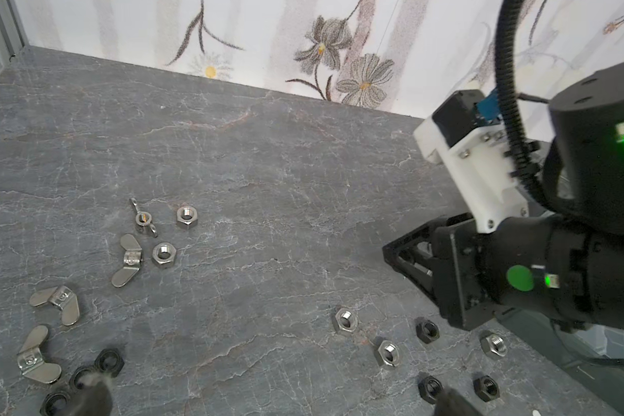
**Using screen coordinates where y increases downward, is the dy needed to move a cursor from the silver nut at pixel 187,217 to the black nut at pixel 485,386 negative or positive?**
positive

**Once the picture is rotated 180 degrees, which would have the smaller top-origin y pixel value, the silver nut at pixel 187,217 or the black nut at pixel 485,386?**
the black nut

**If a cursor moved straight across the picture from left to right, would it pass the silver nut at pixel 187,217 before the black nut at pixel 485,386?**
yes

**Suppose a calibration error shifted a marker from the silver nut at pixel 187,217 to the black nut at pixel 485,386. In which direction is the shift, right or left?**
right

